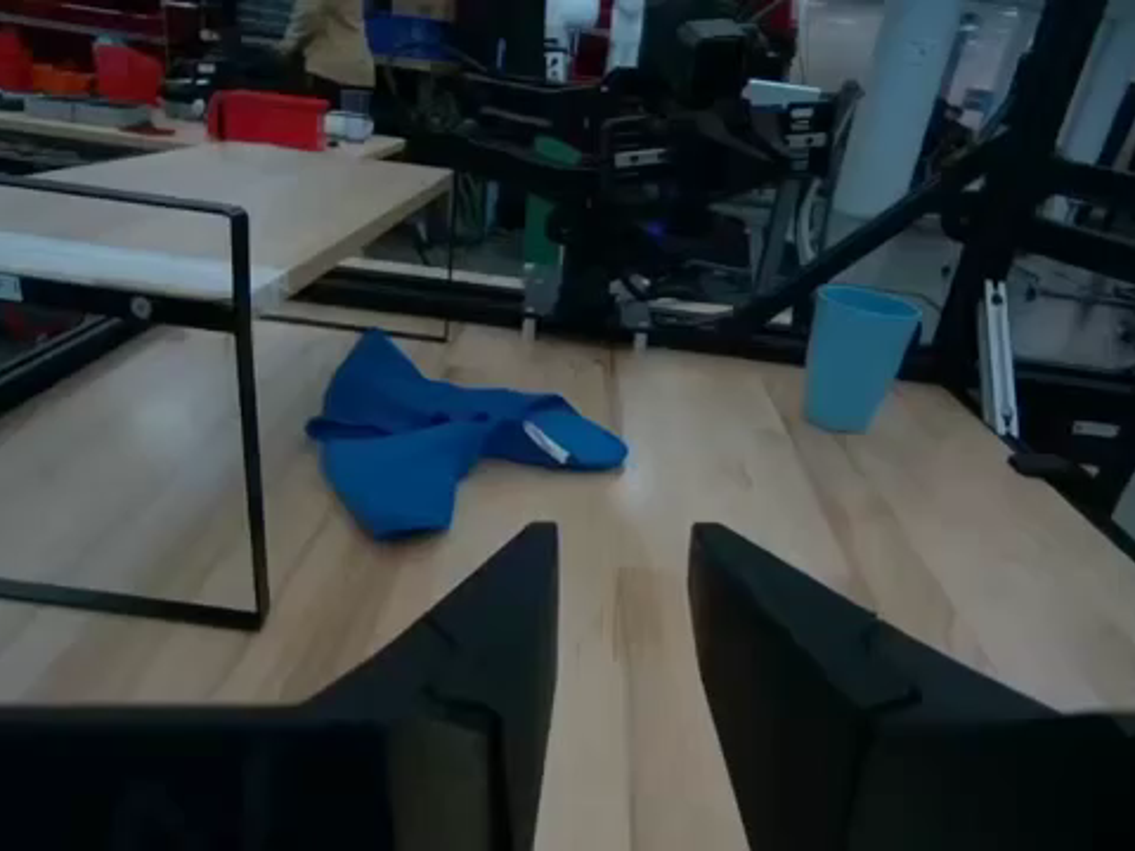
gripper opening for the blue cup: 7.0 centimeters
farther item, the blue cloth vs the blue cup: the blue cup
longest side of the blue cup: 12.0 centimeters
